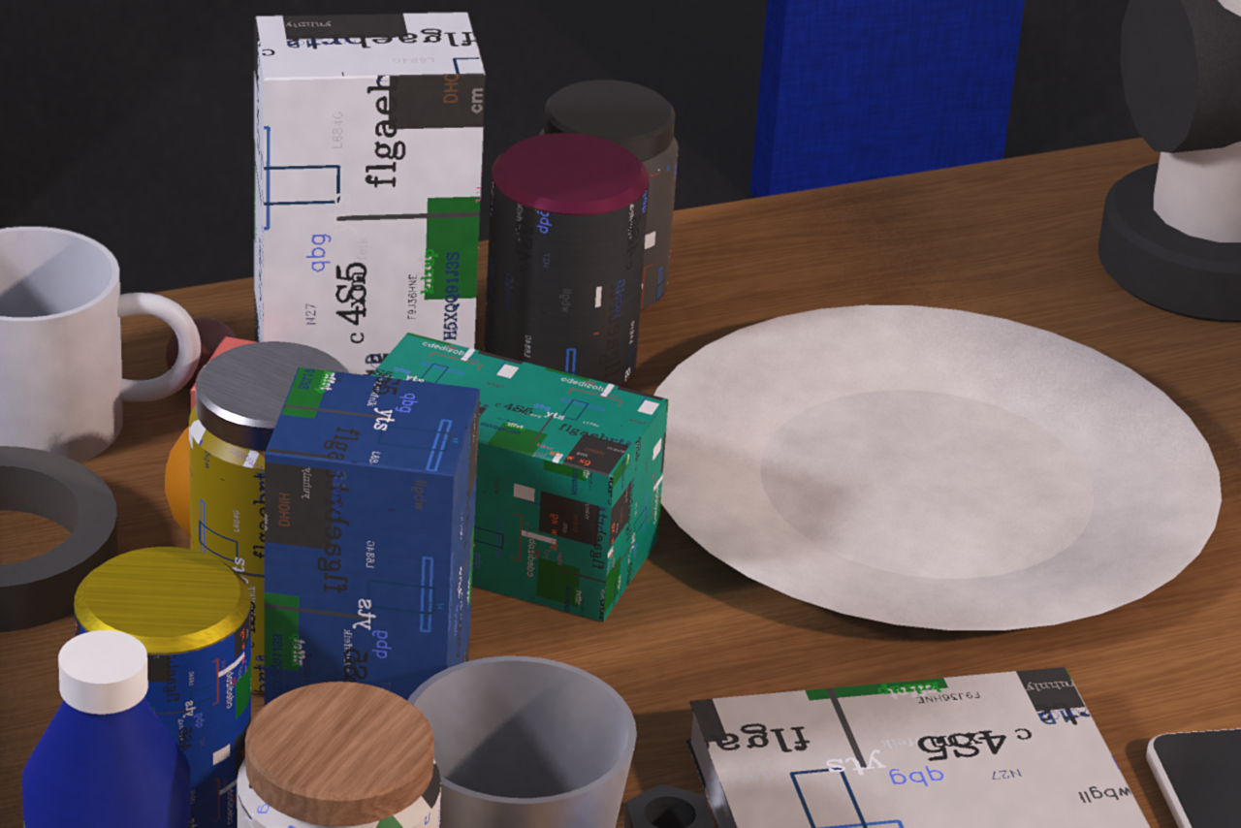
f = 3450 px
What's the distance between the mug at <76, 347> and the spot at <602, 515>? Measure in feet.
0.8 feet

How long would a straight line from the box at <366, 181> to the plate at <934, 467> be? Measure in feet.
1.0 feet

Which one's nearer, the plate at <934, 467> or the spot at <487, 162>?
The plate at <934, 467>

what depth is the mug at <76, 347> at
Measure in feet.
5.1 feet

From where this photo was taken, how far away is the box at <366, 181>? Measure in feet.
5.1 feet

Which is at a greater distance from the camera, the spot at <352, 90> or the spot at <1035, 28>?
The spot at <1035, 28>

